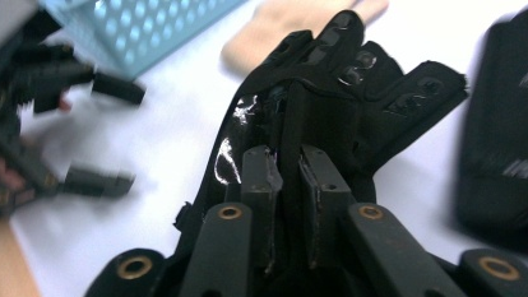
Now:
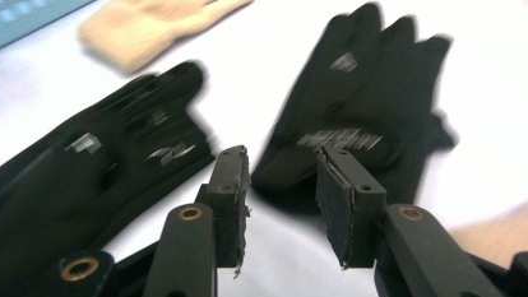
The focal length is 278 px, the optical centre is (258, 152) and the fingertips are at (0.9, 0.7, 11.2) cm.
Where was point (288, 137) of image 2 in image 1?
[488, 164]
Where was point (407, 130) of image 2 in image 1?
out of view
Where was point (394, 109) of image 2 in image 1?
out of view
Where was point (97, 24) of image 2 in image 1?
[243, 44]
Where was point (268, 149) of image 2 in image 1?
[463, 179]
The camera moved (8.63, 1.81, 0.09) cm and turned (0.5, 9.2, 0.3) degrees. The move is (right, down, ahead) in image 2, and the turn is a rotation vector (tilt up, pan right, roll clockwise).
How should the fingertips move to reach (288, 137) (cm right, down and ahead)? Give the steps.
Same point in image 1: (488, 164)
Lens distortion: small
Corrected for the turn = (488, 164) rotated by (-0.5, -9.2, -0.3) degrees = (421, 164)
Disparity in x = 421 − 288 = 133 px
Pixels from centre = 421 − 258 = 163 px
Depth = (focal length × move right − pixels from centre × move ahead) ÷ disparity = (278 × 8.63 − 163 × 0.09) ÷ 133 = (2399.14 − 14.67) ÷ 133 = 2384.47 ÷ 133 = 17.9 cm
Right of the camera = (x − centre x) × depth ÷ focal length = (288 − 258) × 17.9 ÷ 278 = 1.9 cm
Down from the camera = (y − centre y) × depth ÷ focal length = (137 − 152) × 17.9 ÷ 278 = -1.0 cm
Offset = (right, down, depth) − fingertips = (1.9, -1.0, 17.9) − (0.9, 0.7, 11.2) = (1.0, -1.7, 6.7) cm
Would closing now pinch that exact spot? no
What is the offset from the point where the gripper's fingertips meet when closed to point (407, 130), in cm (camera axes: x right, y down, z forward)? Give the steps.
Same point in image 1: out of view, so can't triangulate
Depth by eye ≈ 16.4 cm
Right of the camera = (x − centre x) × depth ÷ focal length = (407 − 258) × 16.4 ÷ 278 = 8.8 cm
Down from the camera = (y − centre y) × depth ÷ focal length = (130 − 152) × 16.4 ÷ 278 = -1.3 cm
Offset = (right, down, depth) − fingertips = (8.8, -1.3, 16.4) − (0.9, 0.7, 11.2) = (7.9, -2.0, 5.2) cm
Would closing now pinch that exact spot? no
